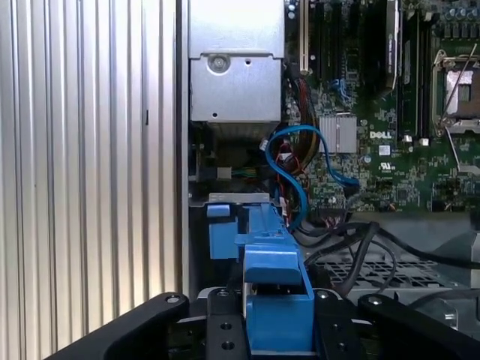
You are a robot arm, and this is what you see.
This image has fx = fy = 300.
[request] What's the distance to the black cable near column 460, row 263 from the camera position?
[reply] about 284 millimetres
